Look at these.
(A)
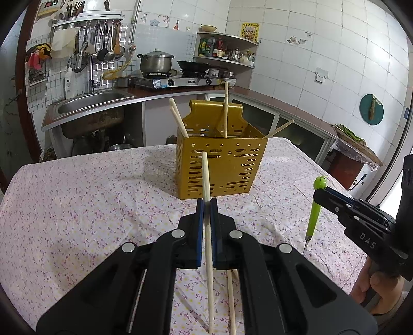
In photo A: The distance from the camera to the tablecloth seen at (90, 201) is 24.2 cm.
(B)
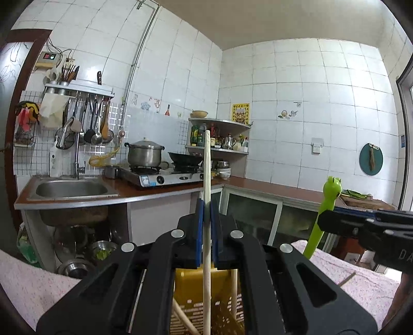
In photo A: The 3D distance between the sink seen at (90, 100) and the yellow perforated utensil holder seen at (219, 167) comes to 109.4 cm.
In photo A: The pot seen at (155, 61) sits 94.0 cm from the camera.
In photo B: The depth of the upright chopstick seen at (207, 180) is 14.4 cm.
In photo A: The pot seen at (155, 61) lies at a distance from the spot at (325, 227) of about 128.2 cm.
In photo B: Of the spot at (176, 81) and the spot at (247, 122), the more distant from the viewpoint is the spot at (247, 122).
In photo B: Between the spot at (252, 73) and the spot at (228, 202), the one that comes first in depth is the spot at (228, 202).
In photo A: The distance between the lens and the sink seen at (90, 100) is 83.3 cm.
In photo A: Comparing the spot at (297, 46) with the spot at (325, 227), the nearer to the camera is the spot at (325, 227).
